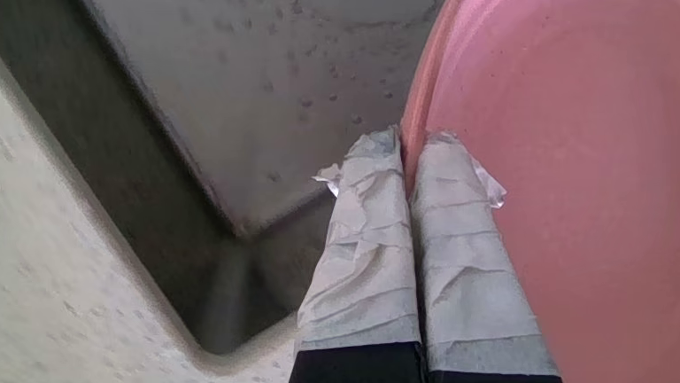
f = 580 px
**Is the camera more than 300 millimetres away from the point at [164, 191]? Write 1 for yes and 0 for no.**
1

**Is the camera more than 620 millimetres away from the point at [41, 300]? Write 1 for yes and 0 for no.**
0

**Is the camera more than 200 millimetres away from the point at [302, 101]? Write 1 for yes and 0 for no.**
1

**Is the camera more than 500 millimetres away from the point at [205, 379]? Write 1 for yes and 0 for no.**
0

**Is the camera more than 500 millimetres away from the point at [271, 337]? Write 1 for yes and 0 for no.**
0

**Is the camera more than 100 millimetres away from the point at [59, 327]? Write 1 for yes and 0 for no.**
1

